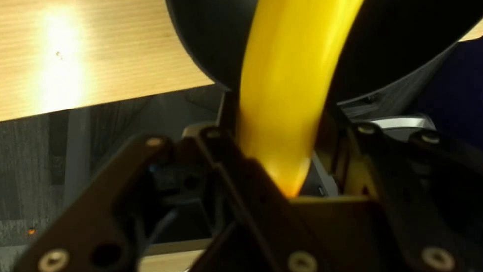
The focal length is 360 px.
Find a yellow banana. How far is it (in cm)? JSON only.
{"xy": [314, 15], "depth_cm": 11.7}
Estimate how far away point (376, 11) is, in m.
0.217
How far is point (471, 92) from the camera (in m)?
1.322
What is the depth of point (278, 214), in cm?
7.8
